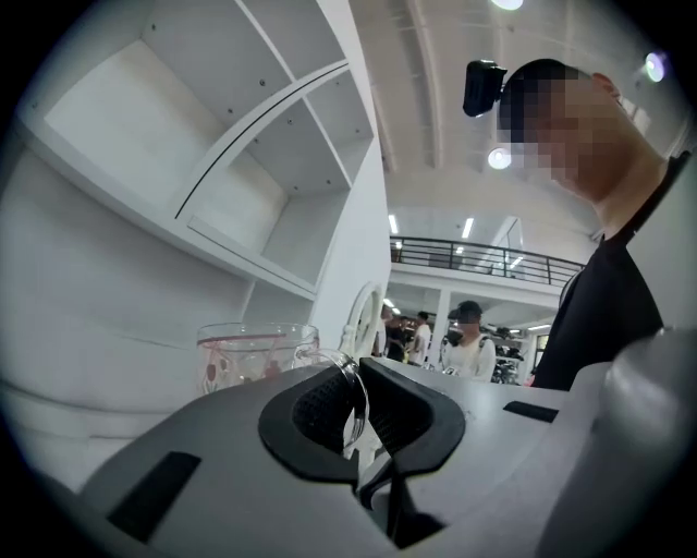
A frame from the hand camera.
What's the camera depth reading for pixel (496,198)?

3.34 m

For this image, determine the depth of pixel (378,310).

1.65 m

what is the distance from camera to pixel (224,322) minus the distance to pixel (286,282)

0.11 m

What distance separates pixel (496,198) from pixel (256,390)?

5.53 m

